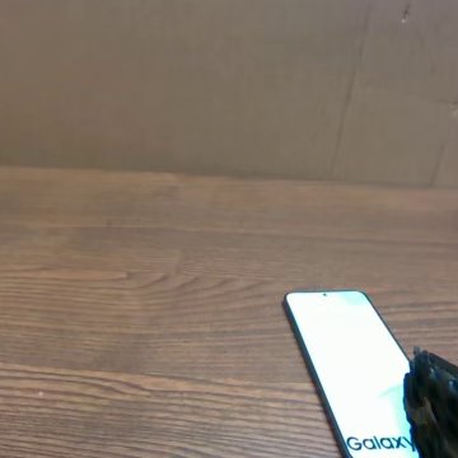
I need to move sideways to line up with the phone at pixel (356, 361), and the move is 12.7 cm to the right.
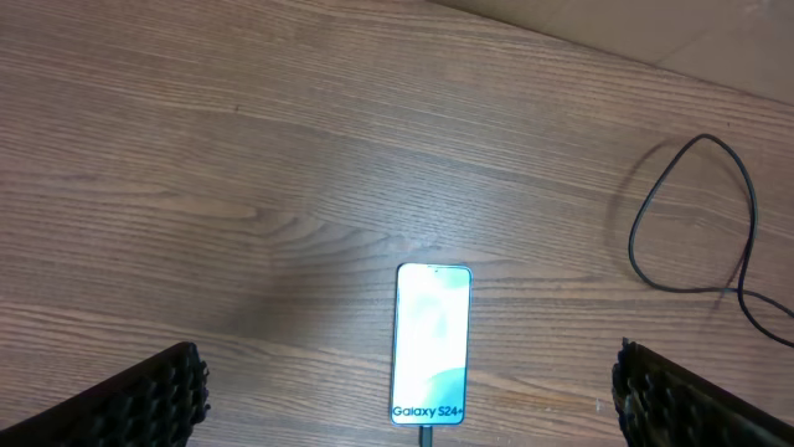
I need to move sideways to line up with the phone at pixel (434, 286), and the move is 3.7 cm to the right.
